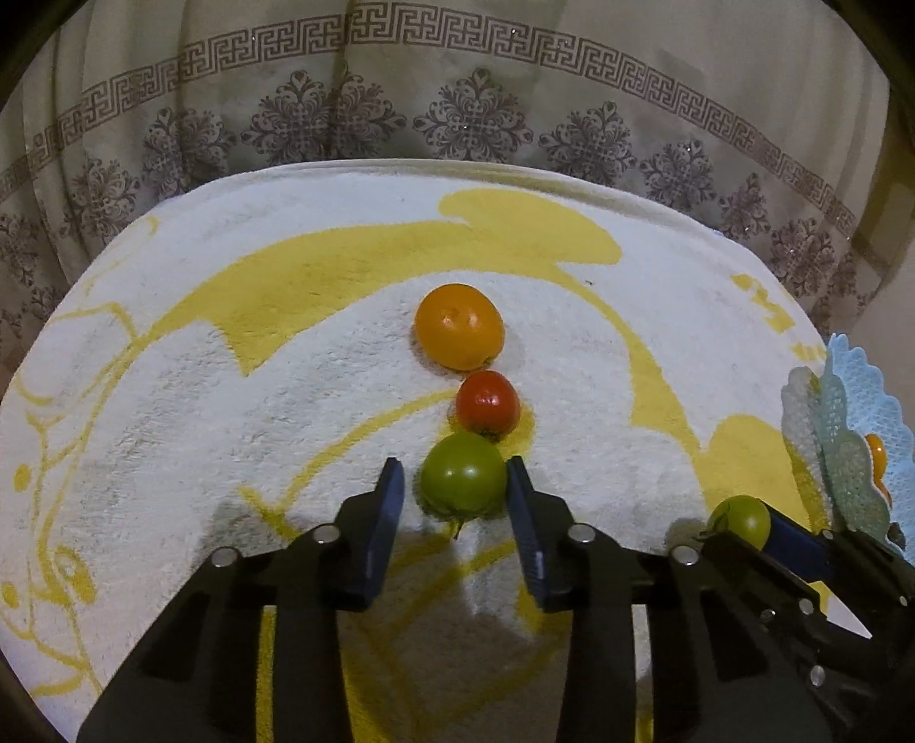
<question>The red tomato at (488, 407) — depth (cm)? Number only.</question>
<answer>12.9</answer>
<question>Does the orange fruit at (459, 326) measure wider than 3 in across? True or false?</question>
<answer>False</answer>
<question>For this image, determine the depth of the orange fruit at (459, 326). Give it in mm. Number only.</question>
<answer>147</answer>
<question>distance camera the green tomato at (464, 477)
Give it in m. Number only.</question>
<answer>0.108</answer>
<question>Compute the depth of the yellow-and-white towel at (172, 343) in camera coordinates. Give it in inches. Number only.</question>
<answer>5.5</answer>
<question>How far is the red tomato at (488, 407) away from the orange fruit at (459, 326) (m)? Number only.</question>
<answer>0.038</answer>
